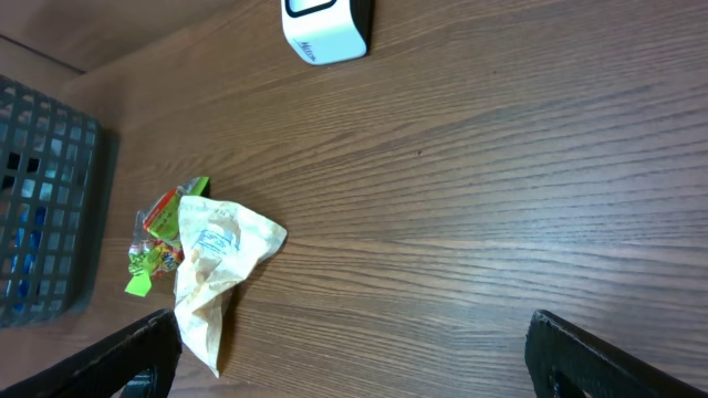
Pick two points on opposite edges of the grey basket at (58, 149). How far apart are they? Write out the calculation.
Real span ≈ 34.5 cm
Edge pixels: (58, 102), (58, 314)
Span in the image = 314 - 102 = 212 px
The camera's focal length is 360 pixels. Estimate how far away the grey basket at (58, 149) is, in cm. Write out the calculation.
Depth = focal length × real span / span in the image = 360 × 34.5 / 212 = 58.6 cm
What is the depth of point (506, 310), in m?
0.288
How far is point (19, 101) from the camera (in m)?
0.540
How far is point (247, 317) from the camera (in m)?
0.422
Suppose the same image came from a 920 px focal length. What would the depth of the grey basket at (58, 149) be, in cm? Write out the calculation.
Depth = focal length × real span / span in the image = 920 × 34.5 / 212 = 149.7 cm
